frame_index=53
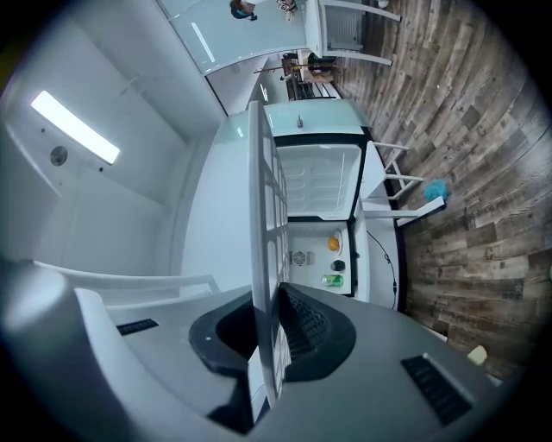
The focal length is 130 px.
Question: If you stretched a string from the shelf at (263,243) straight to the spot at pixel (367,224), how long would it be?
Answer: approx. 53.2 inches

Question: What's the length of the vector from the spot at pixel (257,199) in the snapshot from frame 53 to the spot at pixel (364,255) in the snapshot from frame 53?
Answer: approx. 25.6 inches

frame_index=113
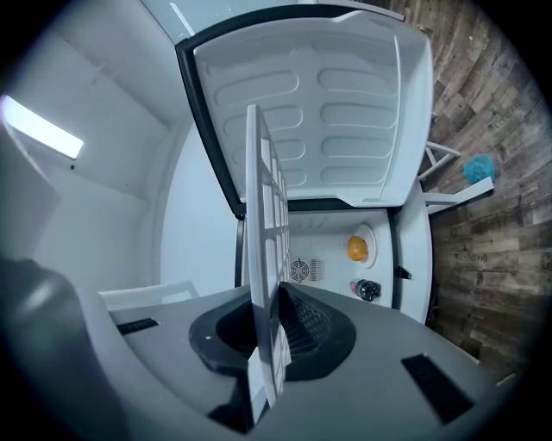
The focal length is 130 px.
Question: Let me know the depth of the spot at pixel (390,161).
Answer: approx. 7.9 inches

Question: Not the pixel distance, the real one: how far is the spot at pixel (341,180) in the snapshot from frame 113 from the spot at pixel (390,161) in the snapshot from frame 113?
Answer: approx. 4.4 inches

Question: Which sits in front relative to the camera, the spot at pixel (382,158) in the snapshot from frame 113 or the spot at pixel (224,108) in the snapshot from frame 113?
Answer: the spot at pixel (224,108) in the snapshot from frame 113

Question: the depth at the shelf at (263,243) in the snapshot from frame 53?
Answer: approx. 3.0 inches

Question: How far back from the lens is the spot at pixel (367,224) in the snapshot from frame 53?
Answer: approx. 43.1 inches

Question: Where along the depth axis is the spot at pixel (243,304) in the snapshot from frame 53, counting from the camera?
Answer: approx. 2.7 inches

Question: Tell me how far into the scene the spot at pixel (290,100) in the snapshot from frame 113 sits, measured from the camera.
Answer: approx. 6.4 inches

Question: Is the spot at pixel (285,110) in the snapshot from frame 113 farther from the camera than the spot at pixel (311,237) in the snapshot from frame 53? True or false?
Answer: false

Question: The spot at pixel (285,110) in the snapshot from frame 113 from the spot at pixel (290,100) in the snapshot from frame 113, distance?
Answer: approx. 0.7 inches

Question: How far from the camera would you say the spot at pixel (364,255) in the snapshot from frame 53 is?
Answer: approx. 20.9 inches

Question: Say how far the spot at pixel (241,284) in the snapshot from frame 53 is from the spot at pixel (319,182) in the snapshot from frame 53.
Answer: approx. 43.8 inches

